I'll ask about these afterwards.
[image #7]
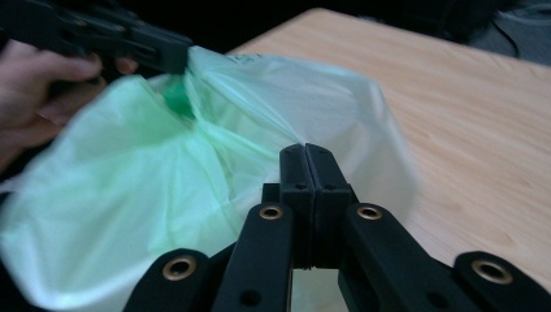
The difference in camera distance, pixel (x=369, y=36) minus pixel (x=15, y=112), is 287 millimetres.
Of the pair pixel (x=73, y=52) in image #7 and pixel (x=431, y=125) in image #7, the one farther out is pixel (x=431, y=125) in image #7.
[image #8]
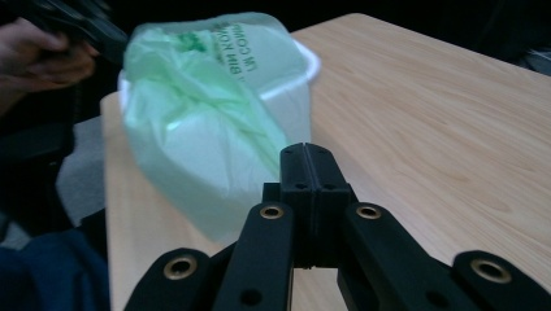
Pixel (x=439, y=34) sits 1433 millimetres from the camera.
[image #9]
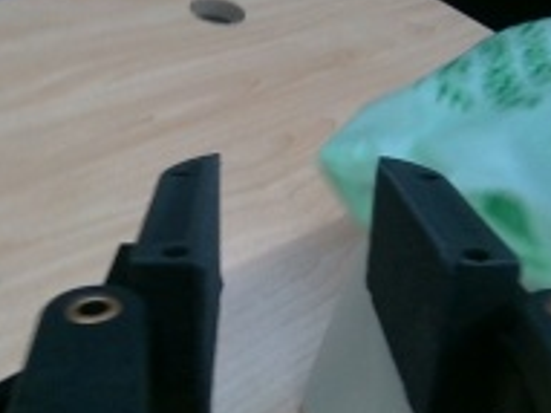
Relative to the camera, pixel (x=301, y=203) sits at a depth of 386 millimetres.
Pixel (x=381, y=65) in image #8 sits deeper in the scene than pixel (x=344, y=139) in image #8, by 123 millimetres.
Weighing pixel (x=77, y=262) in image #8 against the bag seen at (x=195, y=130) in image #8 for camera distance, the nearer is the bag seen at (x=195, y=130) in image #8.
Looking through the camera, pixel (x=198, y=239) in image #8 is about 278 millimetres away.
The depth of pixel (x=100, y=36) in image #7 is 183 millimetres.
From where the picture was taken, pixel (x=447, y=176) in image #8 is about 292 millimetres away.
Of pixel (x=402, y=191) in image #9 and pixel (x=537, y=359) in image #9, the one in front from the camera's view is pixel (x=537, y=359) in image #9.
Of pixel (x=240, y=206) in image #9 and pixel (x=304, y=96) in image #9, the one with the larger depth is pixel (x=304, y=96) in image #9.
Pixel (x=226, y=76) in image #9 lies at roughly 472 millimetres from the camera.
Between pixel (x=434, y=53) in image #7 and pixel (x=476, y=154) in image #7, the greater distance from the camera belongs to pixel (x=434, y=53) in image #7.
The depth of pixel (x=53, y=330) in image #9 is 67 millimetres.
